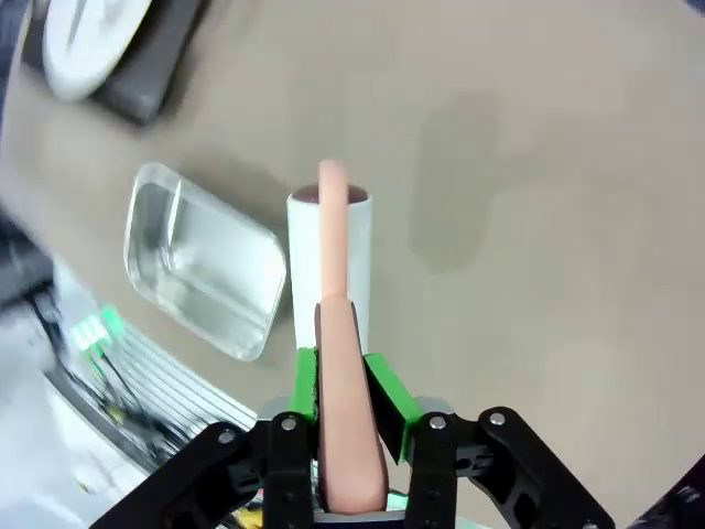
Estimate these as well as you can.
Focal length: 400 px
Q: Is the surface at <499, 423> or is the pan the farther one from the camera? Answer in a sentence.
A: The pan is deeper.
